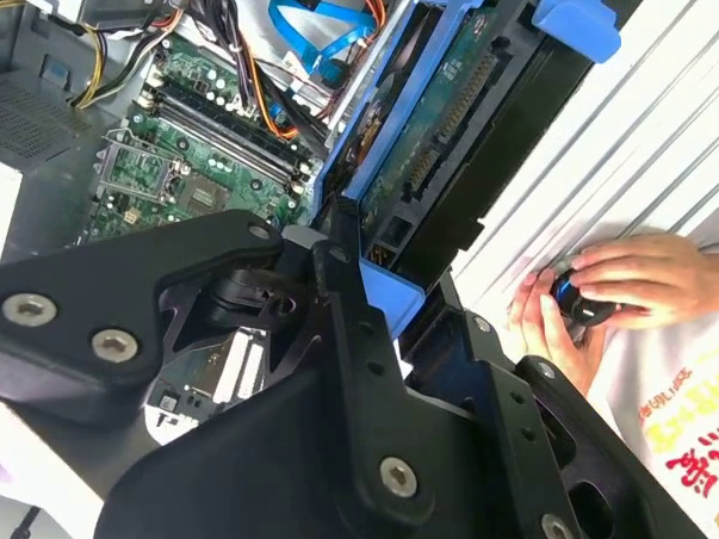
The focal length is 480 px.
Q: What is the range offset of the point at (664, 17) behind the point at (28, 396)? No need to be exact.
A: around 0.34 m
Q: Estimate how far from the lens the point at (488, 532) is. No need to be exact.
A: around 0.07 m
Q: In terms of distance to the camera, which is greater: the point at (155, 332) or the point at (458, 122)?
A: the point at (458, 122)
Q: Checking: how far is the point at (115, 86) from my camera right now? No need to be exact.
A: around 0.40 m
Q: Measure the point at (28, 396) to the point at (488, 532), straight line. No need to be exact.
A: around 0.07 m
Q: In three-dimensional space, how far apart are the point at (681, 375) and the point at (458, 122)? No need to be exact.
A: around 0.68 m
